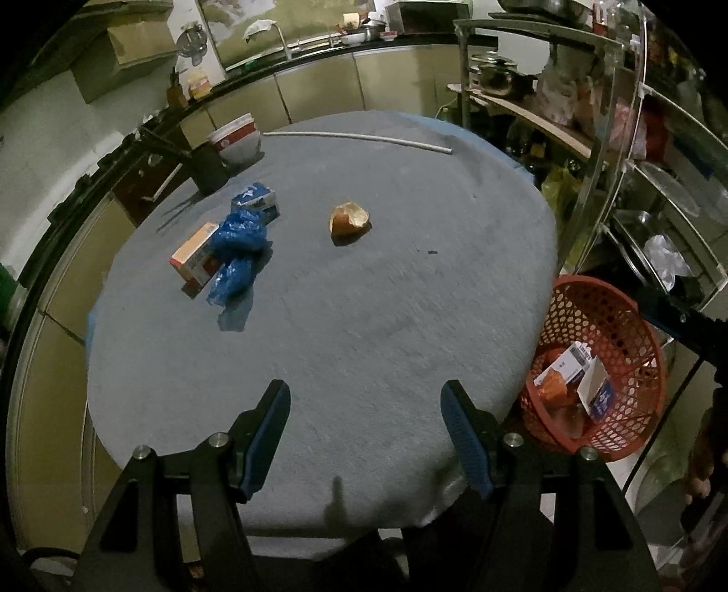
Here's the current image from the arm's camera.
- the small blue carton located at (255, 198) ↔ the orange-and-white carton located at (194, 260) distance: 12 cm
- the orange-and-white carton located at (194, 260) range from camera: 31 cm
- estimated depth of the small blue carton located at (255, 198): 35 cm
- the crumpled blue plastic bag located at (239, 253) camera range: 30 cm
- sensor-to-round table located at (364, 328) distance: 25 cm
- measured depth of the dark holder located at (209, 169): 47 cm
